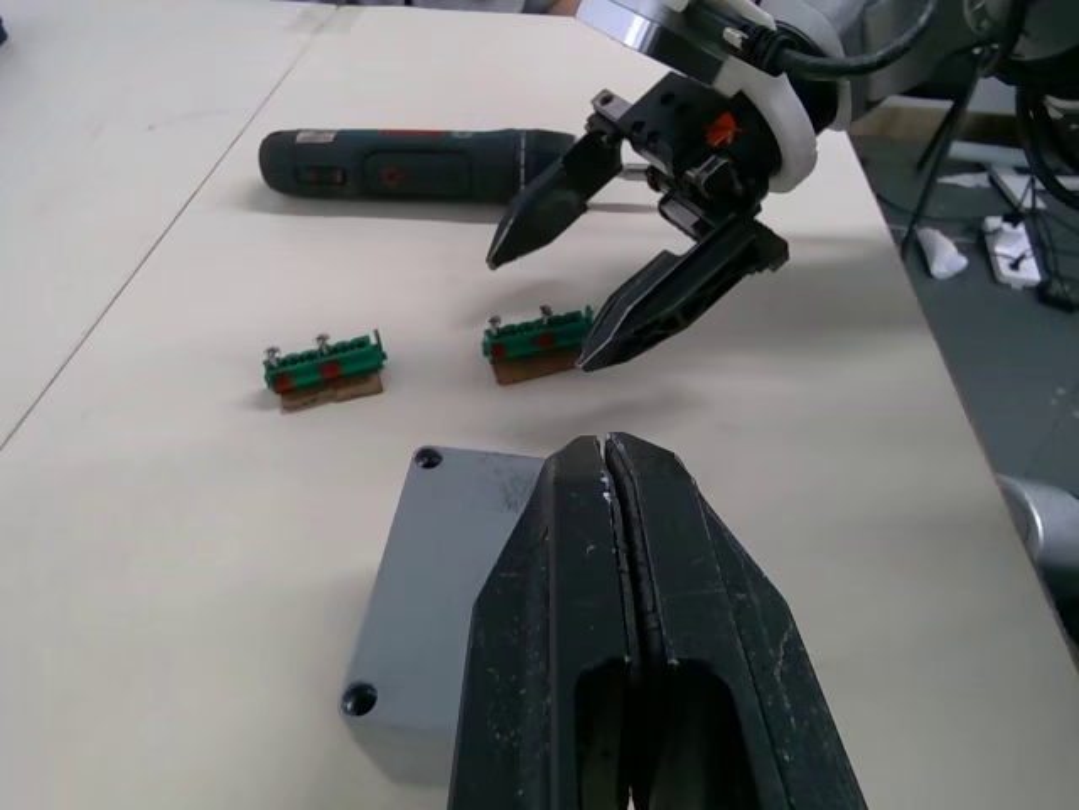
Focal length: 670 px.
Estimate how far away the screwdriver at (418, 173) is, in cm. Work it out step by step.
Real size ≈ 3.3 cm
Edges: (418, 130), (418, 198)
Apparent size = 198 − 130 = 68 px
Depth = focal length × real size / apparent size = 670 × 3.3 / 68 = 32.5 cm
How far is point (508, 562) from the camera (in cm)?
6.9
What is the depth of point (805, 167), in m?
0.235
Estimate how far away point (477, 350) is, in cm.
28.5
